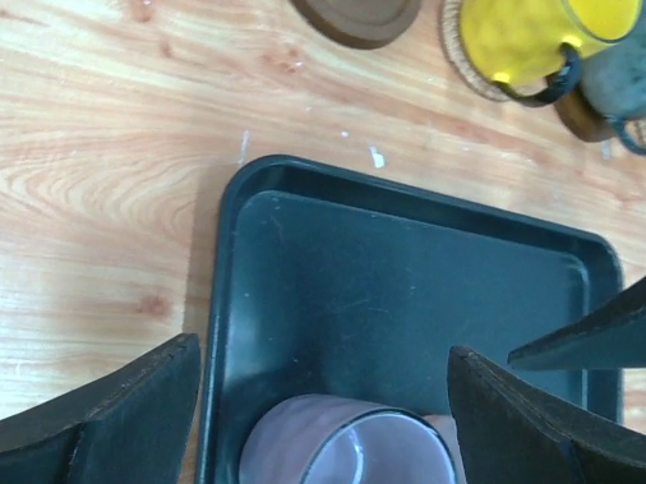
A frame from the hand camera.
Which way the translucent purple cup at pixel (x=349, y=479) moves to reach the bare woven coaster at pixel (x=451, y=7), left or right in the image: right.
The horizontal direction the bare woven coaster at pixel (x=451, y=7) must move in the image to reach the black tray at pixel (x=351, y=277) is left.
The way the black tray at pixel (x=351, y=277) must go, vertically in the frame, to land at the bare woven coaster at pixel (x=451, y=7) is up.
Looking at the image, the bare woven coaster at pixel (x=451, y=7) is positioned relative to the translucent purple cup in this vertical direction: up.
